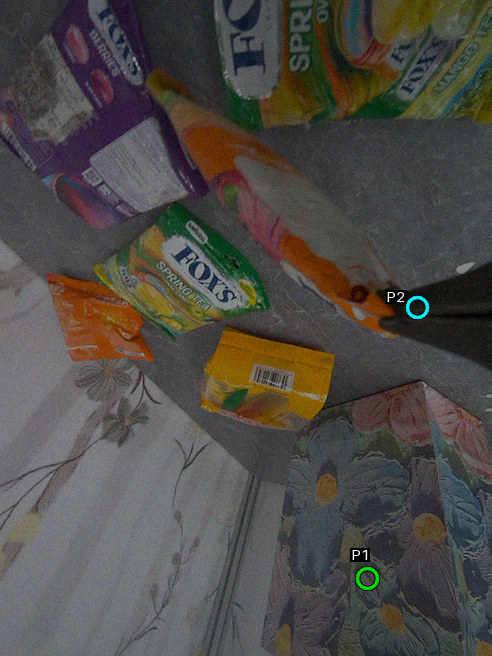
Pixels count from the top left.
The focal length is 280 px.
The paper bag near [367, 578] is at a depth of 26 cm.
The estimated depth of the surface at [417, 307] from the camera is 8 cm.
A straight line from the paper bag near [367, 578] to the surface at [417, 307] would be 30 cm long.
